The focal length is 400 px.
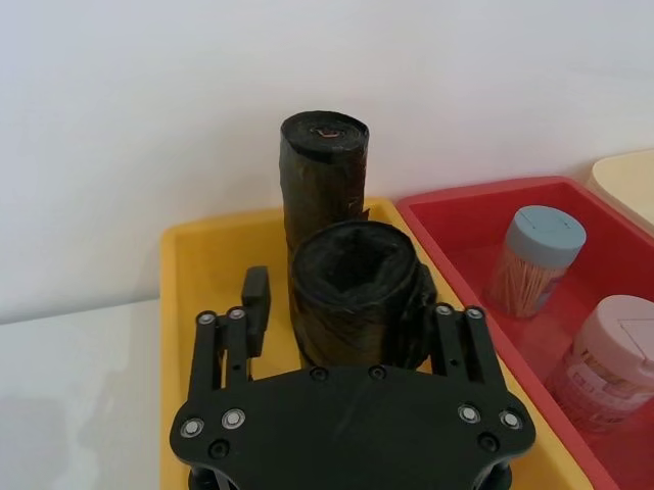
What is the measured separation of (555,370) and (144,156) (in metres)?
0.332

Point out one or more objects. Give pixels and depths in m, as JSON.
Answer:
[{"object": "roll", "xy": [353, 296], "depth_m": 0.149}]

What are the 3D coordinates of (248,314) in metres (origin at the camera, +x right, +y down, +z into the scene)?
(-0.030, 0.026, 0.155)

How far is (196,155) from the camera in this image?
11.61 inches

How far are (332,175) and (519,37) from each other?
20.5 centimetres

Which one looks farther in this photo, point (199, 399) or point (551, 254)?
point (551, 254)

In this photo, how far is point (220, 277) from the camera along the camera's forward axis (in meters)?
0.344

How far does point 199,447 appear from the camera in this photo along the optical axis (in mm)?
98

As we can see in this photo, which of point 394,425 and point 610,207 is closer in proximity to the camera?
point 394,425

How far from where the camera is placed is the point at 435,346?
145 mm

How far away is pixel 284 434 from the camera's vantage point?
99 millimetres

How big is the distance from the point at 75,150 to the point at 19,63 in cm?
5.8

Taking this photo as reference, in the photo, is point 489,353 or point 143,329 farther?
point 143,329

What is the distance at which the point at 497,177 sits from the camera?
389 mm

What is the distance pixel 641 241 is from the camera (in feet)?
1.093

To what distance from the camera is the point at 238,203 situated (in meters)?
0.331

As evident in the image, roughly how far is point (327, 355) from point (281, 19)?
209 mm

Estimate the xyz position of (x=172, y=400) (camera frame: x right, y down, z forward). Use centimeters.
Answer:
(-7.9, 7.9, 20.5)
